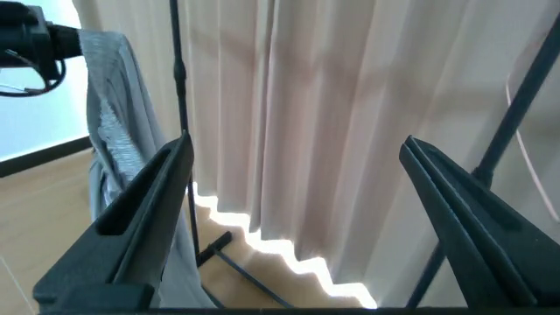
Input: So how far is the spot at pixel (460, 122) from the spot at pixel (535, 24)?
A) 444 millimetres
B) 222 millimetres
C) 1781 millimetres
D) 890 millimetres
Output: B)
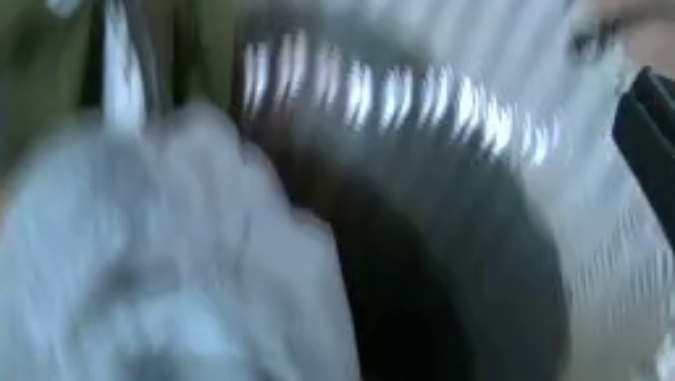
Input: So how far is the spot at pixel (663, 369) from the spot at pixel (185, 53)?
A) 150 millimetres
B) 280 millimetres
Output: B)
